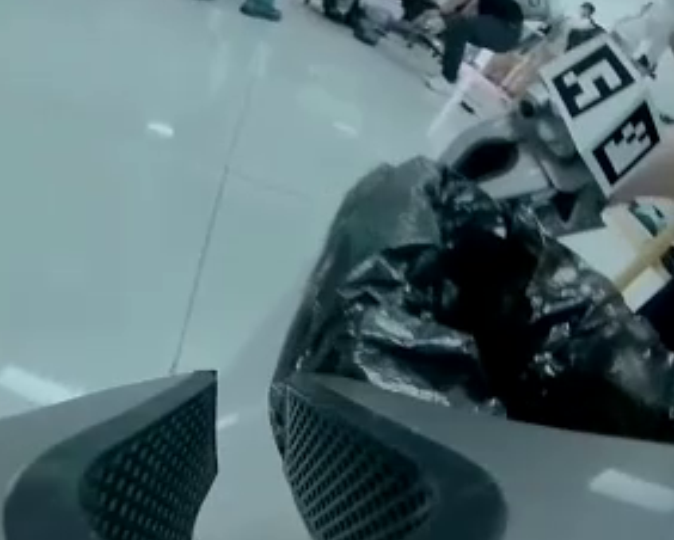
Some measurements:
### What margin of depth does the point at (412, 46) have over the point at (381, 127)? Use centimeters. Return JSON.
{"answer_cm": 222.0}

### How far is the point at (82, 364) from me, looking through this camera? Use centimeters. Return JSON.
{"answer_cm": 31.2}

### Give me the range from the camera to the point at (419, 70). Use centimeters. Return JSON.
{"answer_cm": 247.5}

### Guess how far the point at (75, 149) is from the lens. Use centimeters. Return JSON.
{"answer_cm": 46.0}

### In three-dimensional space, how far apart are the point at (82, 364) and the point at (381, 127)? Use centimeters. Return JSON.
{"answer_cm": 111.8}

